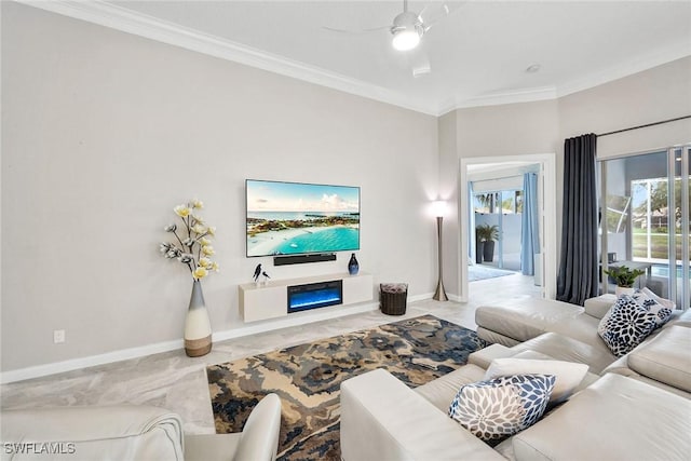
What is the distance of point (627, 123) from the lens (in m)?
3.50

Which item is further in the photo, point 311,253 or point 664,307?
point 311,253

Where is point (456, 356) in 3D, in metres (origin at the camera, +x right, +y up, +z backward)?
(1.04, -1.18, -2.67)

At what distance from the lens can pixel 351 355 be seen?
2.72 meters

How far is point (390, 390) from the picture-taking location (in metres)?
1.23

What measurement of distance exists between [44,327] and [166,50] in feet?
9.10

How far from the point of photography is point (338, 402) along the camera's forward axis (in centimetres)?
203

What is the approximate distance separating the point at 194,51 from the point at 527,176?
679 cm

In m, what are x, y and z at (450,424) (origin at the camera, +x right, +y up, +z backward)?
(0.38, -0.69, -1.02)

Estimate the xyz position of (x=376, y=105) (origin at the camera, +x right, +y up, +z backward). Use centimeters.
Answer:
(45, 182, -414)

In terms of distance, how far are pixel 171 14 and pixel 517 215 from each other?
28.1 feet

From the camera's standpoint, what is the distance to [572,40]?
3.03 meters

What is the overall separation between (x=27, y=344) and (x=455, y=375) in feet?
11.0

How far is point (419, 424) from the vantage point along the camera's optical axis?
1.02 metres

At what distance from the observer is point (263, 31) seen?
113 inches

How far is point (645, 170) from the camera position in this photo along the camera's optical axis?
349 centimetres

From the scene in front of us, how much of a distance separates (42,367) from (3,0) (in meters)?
3.04

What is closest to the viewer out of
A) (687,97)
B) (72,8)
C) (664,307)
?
(664,307)

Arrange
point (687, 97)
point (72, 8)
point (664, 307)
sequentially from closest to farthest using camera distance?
point (664, 307) < point (72, 8) < point (687, 97)

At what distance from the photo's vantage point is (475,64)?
3.45 m

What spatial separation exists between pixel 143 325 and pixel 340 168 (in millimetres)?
2795

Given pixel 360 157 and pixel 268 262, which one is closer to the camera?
pixel 268 262

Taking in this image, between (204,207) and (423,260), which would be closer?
(204,207)
